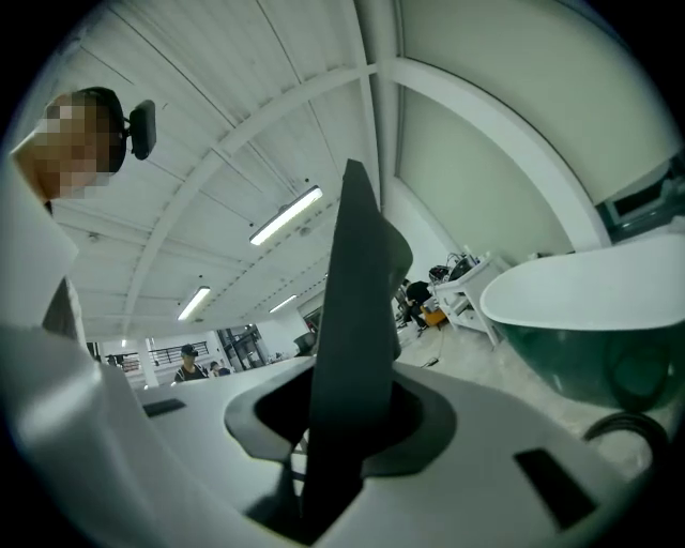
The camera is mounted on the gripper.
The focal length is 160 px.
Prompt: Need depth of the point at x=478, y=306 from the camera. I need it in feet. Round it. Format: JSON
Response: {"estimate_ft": 4}

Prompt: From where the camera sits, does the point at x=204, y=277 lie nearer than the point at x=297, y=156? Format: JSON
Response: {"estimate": false}

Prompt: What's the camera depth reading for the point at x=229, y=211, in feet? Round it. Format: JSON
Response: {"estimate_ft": 6}

